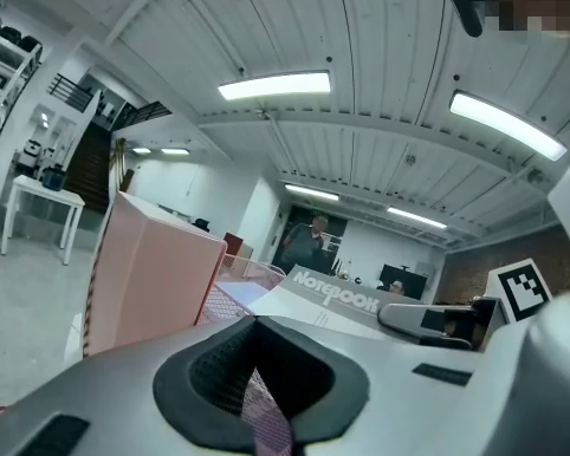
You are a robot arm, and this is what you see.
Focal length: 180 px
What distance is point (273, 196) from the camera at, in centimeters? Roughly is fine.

The camera is 442cm from point (273, 196).

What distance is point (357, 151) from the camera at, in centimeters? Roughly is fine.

The camera is 264cm from point (357, 151).

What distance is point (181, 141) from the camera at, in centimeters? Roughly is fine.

The camera is 371cm from point (181, 141).

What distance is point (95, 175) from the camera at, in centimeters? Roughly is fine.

The camera is 303cm from point (95, 175).

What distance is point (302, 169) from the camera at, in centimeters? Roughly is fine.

The camera is 388cm from point (302, 169).

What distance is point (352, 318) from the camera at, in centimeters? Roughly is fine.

The camera is 21cm from point (352, 318).

